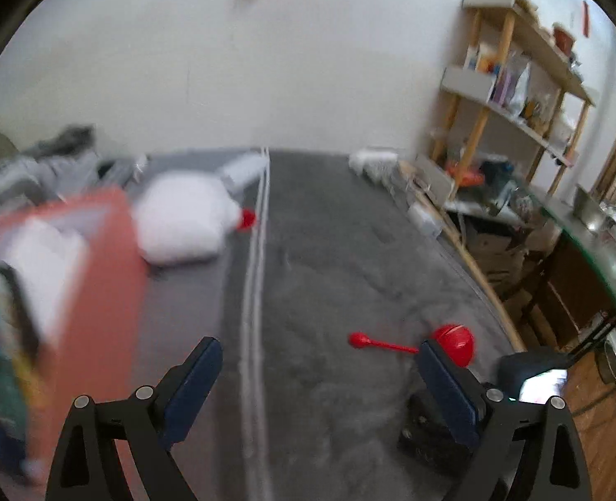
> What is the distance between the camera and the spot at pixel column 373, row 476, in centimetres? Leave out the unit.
23.5
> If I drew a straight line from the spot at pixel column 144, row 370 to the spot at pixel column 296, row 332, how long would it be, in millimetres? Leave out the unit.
250
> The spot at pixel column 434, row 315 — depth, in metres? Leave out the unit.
0.455
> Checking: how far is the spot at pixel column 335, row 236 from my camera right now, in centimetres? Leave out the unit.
58.1
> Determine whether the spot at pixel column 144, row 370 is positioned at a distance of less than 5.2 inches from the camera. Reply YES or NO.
NO
